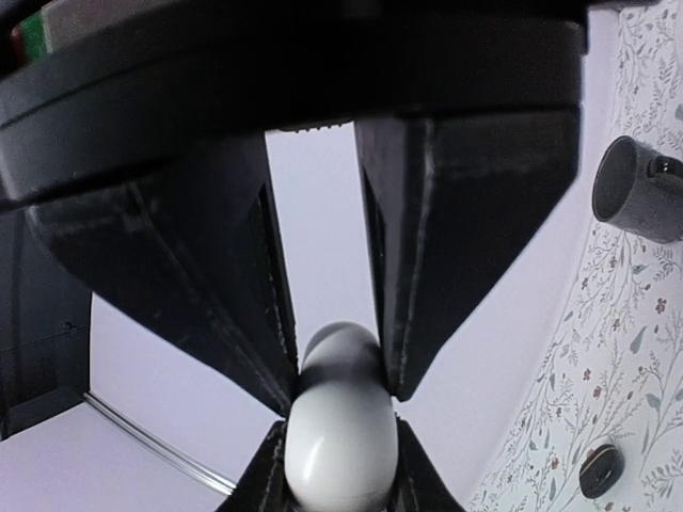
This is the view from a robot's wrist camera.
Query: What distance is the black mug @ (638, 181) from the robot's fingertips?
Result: roughly 31.2 centimetres
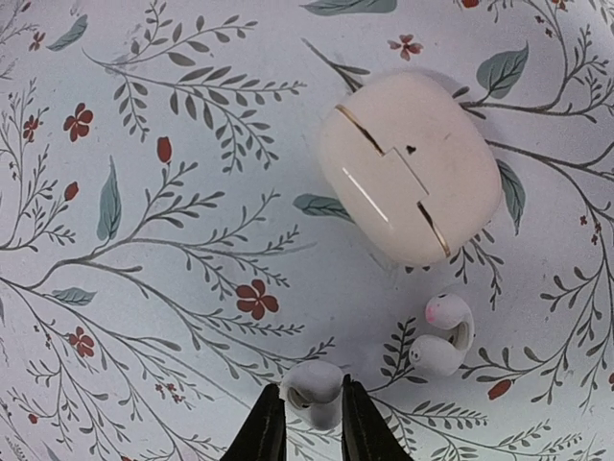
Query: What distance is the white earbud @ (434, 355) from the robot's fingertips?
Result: roughly 4.1 centimetres
